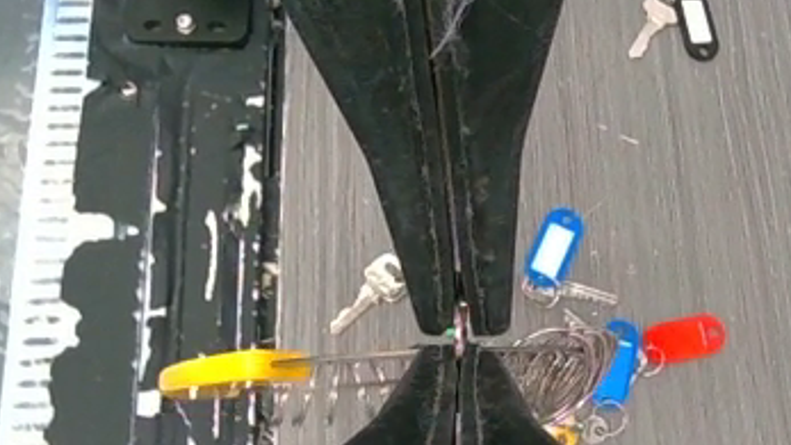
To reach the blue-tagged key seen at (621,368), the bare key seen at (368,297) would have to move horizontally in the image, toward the right.
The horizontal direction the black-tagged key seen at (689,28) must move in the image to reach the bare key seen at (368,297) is left.
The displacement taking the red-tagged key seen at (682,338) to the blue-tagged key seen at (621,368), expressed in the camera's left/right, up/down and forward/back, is 1.4 in left, 0.6 in down and 0.4 in back.
